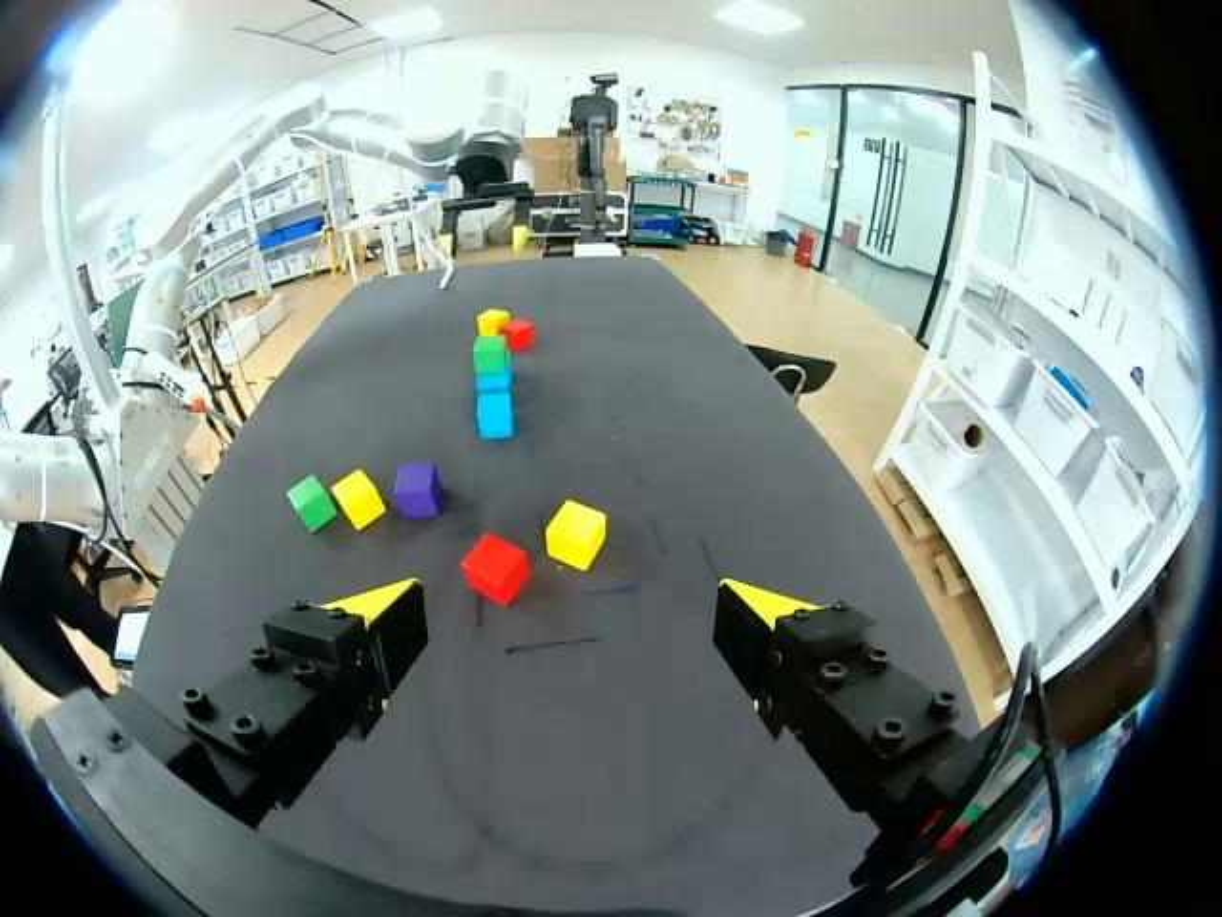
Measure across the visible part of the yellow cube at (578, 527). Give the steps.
True size ≈ 4.3 cm
Edges: (561, 563), (590, 506)
Apparent size = √((590 - 561)² + (563 - 506)²) = 64 px
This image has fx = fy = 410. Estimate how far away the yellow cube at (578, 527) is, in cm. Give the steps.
Distance = focal length · true size / apparent size = 410 · 4.3 / 64 = 27.5 cm
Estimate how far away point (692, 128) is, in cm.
342.3
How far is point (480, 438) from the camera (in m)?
0.37
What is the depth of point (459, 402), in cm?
41.2
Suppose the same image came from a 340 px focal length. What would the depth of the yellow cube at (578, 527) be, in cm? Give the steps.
Distance = focal length · true size / apparent size = 340 · 4.3 / 64 = 22.8 cm
